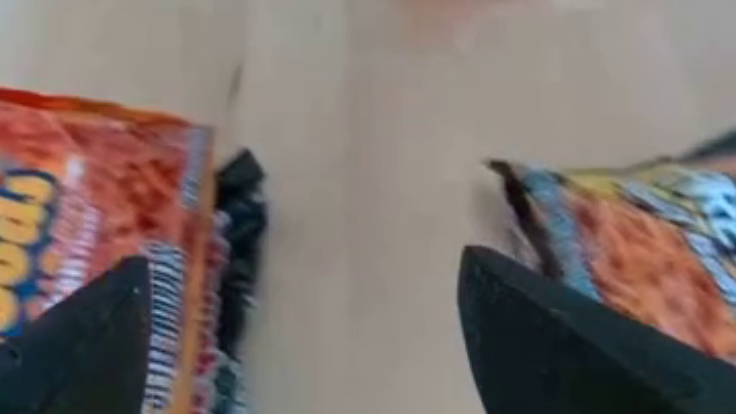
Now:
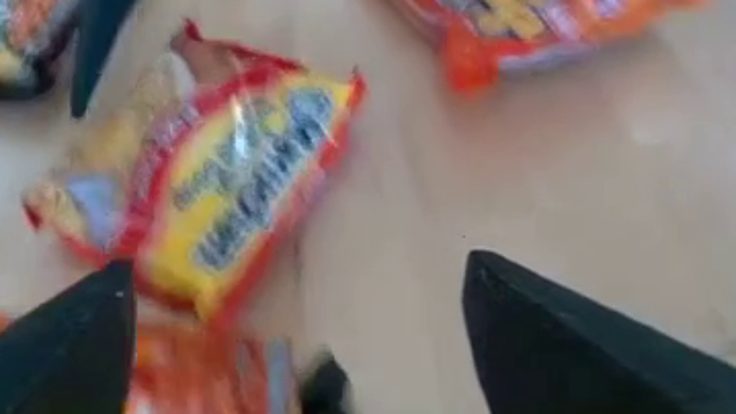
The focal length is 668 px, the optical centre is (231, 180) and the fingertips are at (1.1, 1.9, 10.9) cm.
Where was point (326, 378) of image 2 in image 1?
[244, 171]
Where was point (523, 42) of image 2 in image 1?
out of view
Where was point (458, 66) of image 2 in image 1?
out of view
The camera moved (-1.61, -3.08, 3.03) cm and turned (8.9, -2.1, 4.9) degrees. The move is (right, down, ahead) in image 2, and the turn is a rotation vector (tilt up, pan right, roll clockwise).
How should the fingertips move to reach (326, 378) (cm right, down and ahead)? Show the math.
Same point in image 1: (244, 171)
Lens distortion: small
Corrected for the turn = (244, 171) rotated by (-8.9, 2.1, -4.9) degrees = (272, 273)
Shift in y = 273 - 378 = -105 px
Pixels from centre = 273 - 180 = 93 px
Depth = (focal length * move down - pixels from centre * move ahead) / shift = (668 * (-3.08) - 93 * 3.03) / (-105) = (-2057.44 - 281.79) / (-105) = -2339.23 / (-105) = 22.3 cm
Right of the camera = (x - centre x) * depth / focal length = (326 - 231) * 22.3 / 668 = 3.2 cm
Down from the camera = (y - centre y) * depth / focal length = (378 - 180) * 22.3 / 668 = 6.6 cm
Offset = (right, down, depth) - fingertips = (3.2, 6.6, 22.3) - (1.1, 1.9, 10.9) = (2.1, 4.7, 11.4) cm
If I closed now, would that point be between the fingertips? no
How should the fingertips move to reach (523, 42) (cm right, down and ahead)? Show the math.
Same point in image 1: out of view, so can't triangulate
Estimated depth ~ 28.6 cm
Right of the camera = (x - centre x) * depth / focal length = (523 - 231) * 28.6 / 668 = 12.5 cm
Down from the camera = (y - centre y) * depth / focal length = (42 - 180) * 28.6 / 668 = -5.9 cm
Offset = (right, down, depth) - fingertips = (12.5, -5.9, 28.6) - (1.1, 1.9, 10.9) = (11.4, -7.8, 17.7) cm
If I closed now, would that point be between the fingertips? no
